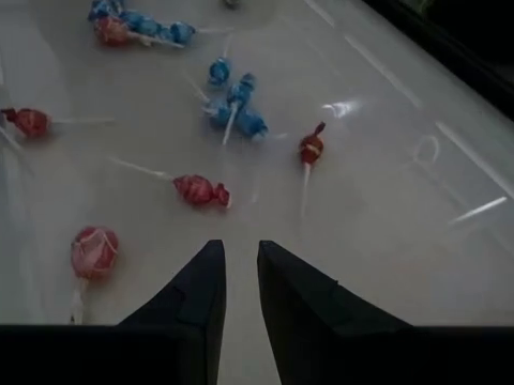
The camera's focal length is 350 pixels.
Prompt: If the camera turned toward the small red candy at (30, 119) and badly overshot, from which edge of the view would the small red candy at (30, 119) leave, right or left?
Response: right

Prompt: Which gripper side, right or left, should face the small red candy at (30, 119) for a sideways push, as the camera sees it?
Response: left

